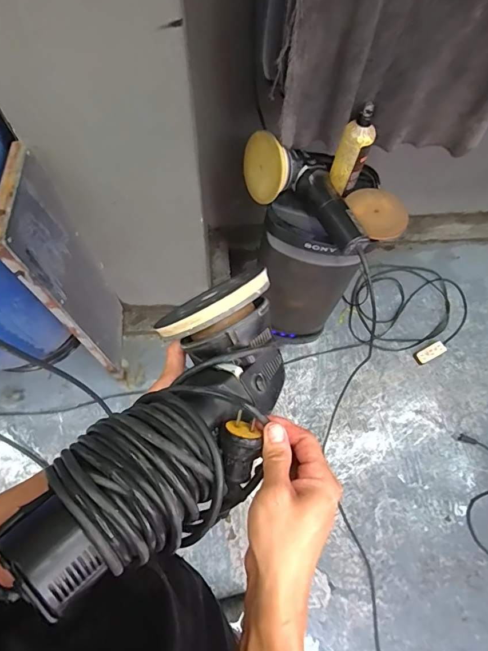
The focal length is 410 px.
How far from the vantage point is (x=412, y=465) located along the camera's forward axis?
4.134 feet

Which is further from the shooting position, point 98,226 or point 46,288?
point 98,226

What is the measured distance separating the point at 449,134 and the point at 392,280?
688 millimetres

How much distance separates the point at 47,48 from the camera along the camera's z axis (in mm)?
575

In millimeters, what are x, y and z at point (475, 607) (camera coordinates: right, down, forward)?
(630, 769, 1119)

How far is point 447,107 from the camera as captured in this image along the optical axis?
794mm

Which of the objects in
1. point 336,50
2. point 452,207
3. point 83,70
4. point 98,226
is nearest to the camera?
point 83,70

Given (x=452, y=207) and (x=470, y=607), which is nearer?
(x=470, y=607)

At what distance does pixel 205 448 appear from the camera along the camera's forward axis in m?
0.30

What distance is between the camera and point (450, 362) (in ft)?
4.54

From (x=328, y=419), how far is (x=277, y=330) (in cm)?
32.6

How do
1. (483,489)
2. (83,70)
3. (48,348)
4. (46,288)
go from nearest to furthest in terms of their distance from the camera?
(83,70) < (46,288) < (48,348) < (483,489)

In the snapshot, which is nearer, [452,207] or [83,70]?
[83,70]

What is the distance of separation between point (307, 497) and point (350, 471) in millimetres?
1070

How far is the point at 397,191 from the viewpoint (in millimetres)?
1412

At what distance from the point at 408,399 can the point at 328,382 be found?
267 millimetres

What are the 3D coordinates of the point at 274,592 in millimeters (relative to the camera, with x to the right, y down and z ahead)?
(20, 173, 262)

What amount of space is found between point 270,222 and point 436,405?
0.85 m

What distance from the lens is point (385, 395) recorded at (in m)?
1.35

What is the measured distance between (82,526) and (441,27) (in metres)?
0.84

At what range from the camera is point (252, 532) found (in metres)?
0.28

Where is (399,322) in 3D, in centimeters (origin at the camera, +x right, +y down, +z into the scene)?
(54.1, -0.9, 142.8)

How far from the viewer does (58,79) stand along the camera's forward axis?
2.017 feet
